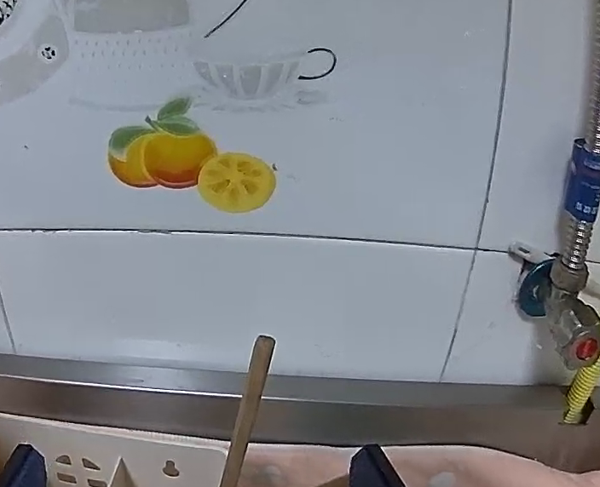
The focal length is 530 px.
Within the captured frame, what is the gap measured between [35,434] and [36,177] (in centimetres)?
16.4

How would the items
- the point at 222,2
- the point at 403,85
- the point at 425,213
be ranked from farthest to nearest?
the point at 425,213 → the point at 403,85 → the point at 222,2

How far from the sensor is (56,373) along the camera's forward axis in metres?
0.35

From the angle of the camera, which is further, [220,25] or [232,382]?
[232,382]

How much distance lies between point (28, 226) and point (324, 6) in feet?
0.77

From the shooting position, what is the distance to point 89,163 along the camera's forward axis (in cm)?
30.2

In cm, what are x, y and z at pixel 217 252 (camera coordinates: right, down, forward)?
(-5.2, 0.6, 33.2)

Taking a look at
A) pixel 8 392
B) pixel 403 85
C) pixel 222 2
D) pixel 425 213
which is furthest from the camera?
pixel 8 392

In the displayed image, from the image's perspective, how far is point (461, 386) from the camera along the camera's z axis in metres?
0.38

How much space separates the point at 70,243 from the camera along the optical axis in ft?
1.07

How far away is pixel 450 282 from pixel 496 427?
0.13 metres

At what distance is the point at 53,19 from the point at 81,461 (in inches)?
10.61

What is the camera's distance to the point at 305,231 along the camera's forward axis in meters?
0.33

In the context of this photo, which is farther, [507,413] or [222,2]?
[507,413]

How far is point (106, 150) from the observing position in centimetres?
29.9

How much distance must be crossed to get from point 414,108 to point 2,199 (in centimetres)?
26.7

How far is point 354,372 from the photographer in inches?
14.80

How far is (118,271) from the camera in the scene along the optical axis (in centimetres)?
33.5

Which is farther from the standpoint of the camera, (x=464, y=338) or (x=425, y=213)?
(x=464, y=338)

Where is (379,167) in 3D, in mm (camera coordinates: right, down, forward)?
(48, -46, 309)

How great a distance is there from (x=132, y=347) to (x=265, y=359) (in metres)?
0.20

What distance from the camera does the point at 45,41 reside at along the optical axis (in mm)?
266

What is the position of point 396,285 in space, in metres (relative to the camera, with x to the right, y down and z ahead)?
(0.065, 0.027, 0.344)
